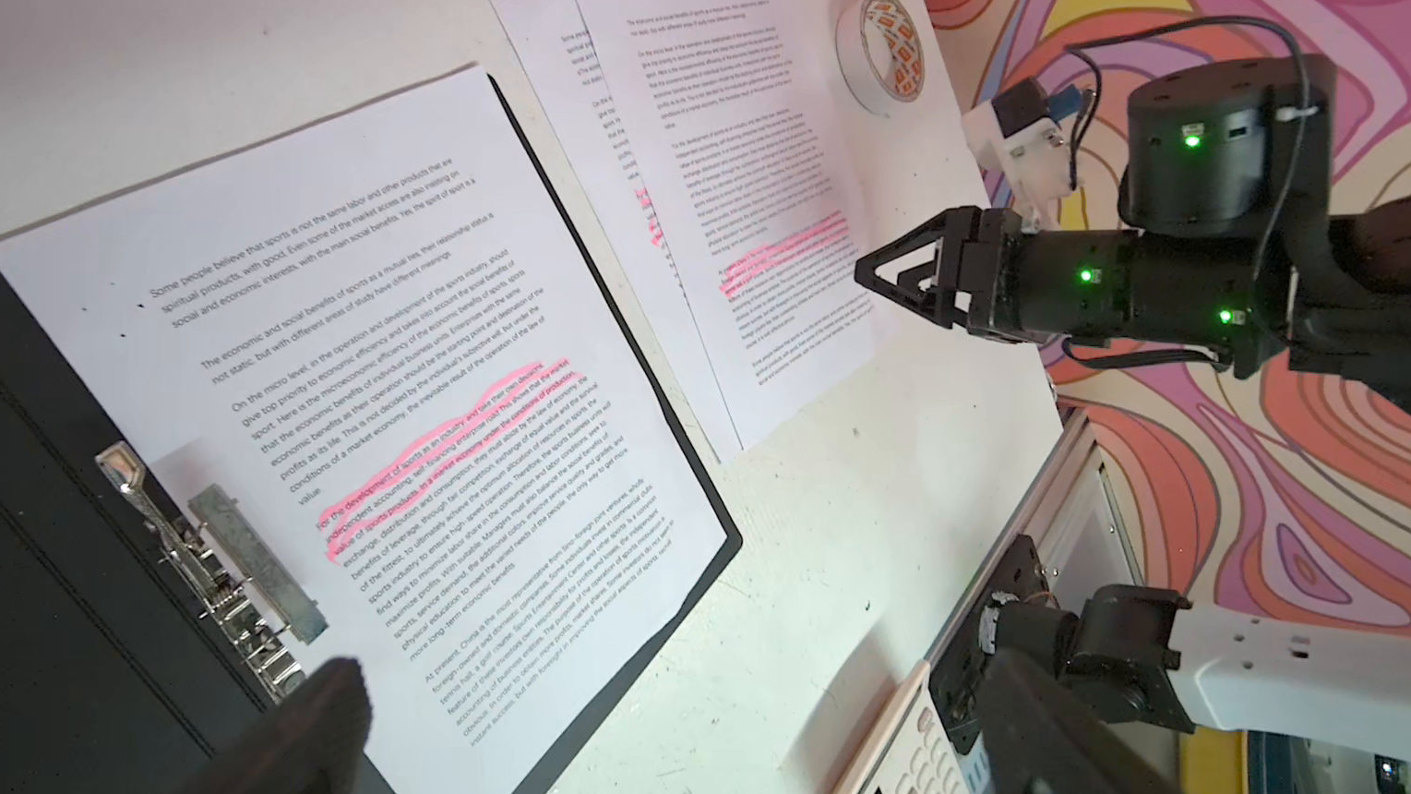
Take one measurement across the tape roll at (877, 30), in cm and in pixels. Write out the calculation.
True size ~ 9.0 cm
Edges: (853, 5), (908, 102)
Size in pixels = sqrt((908 - 853)**2 + (102 - 5)**2) = 112 px
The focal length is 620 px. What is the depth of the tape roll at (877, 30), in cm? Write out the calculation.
Distance from the camera = focal length * true size / size in pixels = 620 * 9.0 / 112 = 49.8 cm
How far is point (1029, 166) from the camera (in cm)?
37.7
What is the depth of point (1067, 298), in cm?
34.5
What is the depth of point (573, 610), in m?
0.33
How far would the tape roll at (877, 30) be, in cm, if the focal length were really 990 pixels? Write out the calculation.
Distance from the camera = focal length * true size / size in pixels = 990 * 9.0 / 112 = 79.6 cm
